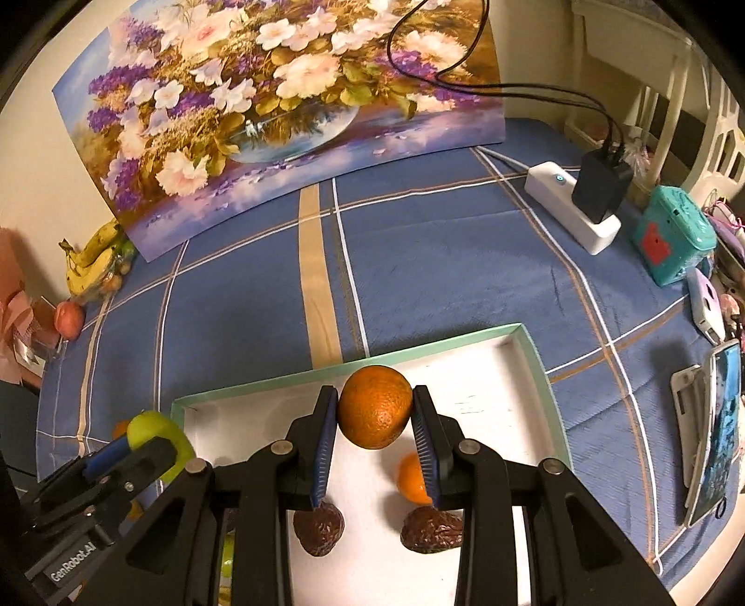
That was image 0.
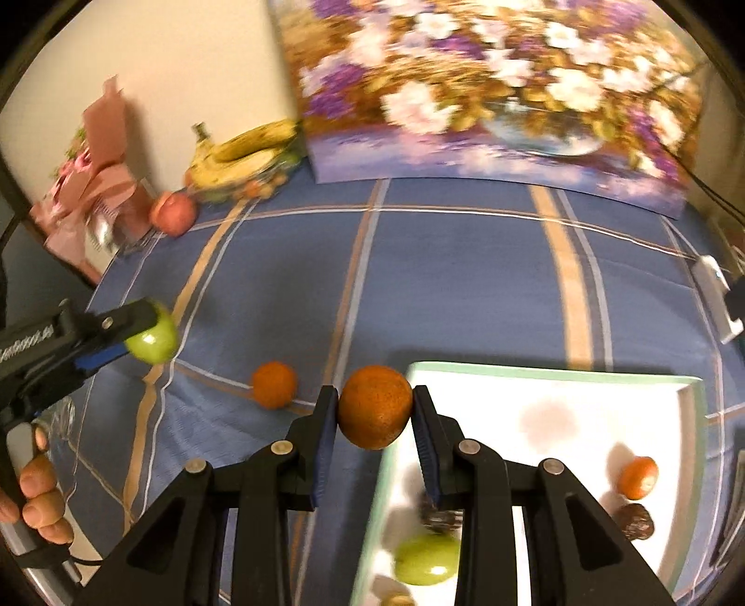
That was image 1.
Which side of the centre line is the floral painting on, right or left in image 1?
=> right
